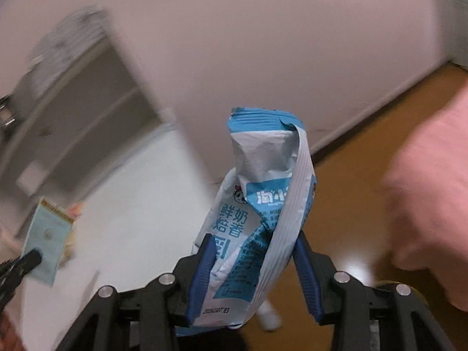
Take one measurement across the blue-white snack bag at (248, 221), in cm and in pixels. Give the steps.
Real size ~ 5.3 cm
Edges: (209, 211), (298, 235)
Size in pixels = sqrt((298 - 209)**2 + (235 - 211)**2) = 92 px
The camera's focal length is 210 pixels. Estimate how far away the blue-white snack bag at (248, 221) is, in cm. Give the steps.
Distance from the camera = focal length * real size / size in pixels = 210 * 5.3 / 92 = 12.1 cm
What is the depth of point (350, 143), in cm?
110.4
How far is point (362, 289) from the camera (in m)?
0.065
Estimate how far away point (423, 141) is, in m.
0.431
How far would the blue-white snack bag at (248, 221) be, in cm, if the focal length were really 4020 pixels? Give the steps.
Distance from the camera = focal length * real size / size in pixels = 4020 * 5.3 / 92 = 231.6 cm
